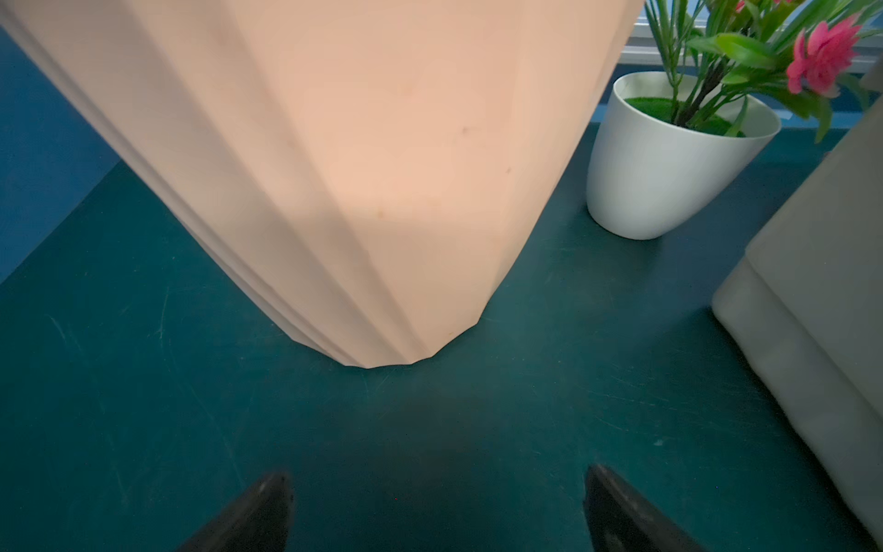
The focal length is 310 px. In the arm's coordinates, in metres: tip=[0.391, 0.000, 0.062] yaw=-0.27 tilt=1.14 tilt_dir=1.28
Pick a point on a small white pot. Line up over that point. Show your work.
Small white pot: at (668, 163)
Spot straight below the gripper: (431, 499)
Offset right in the picture ≈ 0.139 m
Offset up in the picture ≈ 0.154 m
Picture right, in the arm's axes = (cos(yaw), sin(yaw)) = (cos(-0.27), sin(-0.27)) = (0.964, -0.267)
Picture up, in the arm's axes = (-sin(yaw), cos(yaw)) = (0.267, 0.964)
Move = offset right × picture right + offset up × picture up = 0.139 × (0.964, -0.267) + 0.154 × (0.267, 0.964) = (0.175, 0.111) m
Target = tip + move = (0.391, 0.000) + (0.175, 0.111) = (0.566, 0.111) m
Distance to move = √(0.175² + 0.111²) = 0.207 m
Lined up to begin with (within 0.02 m)? 0.207 ≥ 0.02, so no
